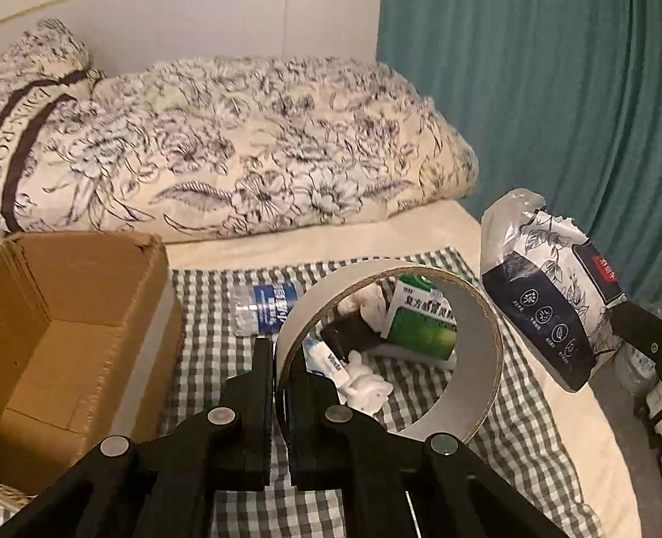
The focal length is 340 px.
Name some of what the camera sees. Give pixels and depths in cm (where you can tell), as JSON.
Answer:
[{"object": "white tube", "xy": [326, 359], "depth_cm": 32.6}, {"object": "open cardboard box", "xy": [26, 352], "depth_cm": 30.4}, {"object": "large white tape roll", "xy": [482, 341], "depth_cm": 12.8}, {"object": "floral duvet", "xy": [260, 169], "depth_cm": 55.9}, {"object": "water bottle", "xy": [266, 307]}, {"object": "green medicine box", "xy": [421, 320], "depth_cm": 38.5}]

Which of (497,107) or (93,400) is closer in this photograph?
(93,400)

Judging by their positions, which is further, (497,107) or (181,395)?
(497,107)

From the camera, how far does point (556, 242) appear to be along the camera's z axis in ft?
0.474

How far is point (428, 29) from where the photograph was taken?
1.084 m

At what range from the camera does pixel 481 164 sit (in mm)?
1531

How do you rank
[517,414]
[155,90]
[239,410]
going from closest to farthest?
[239,410], [517,414], [155,90]

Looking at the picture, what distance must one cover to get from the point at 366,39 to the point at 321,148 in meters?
0.764

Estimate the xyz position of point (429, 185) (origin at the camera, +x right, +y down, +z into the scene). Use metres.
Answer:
(0.210, -0.170, 0.685)

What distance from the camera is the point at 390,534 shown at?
4.5 cm

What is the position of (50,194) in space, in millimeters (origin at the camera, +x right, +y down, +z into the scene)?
(-454, -123, 416)

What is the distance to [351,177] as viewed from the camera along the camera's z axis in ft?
1.999

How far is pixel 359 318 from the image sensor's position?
402mm

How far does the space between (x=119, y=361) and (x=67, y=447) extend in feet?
0.588

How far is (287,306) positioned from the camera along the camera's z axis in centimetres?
40.4

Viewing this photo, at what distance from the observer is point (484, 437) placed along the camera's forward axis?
33.3 centimetres

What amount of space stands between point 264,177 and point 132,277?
0.974ft

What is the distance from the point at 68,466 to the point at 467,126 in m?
1.683
